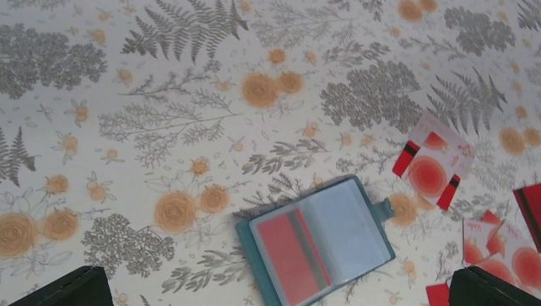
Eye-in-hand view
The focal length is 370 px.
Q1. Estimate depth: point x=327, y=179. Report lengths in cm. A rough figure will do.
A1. Point x=327, y=179 sits 42cm from the camera.

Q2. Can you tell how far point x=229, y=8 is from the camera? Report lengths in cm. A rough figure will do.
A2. Point x=229, y=8 lies at roughly 47cm from the camera.

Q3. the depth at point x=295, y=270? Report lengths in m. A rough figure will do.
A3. The distance between the lens and point x=295, y=270 is 0.37m.

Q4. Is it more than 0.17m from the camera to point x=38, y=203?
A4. yep

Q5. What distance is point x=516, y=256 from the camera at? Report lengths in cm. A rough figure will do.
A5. Point x=516, y=256 is at a depth of 44cm.

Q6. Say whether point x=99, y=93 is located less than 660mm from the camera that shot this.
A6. yep

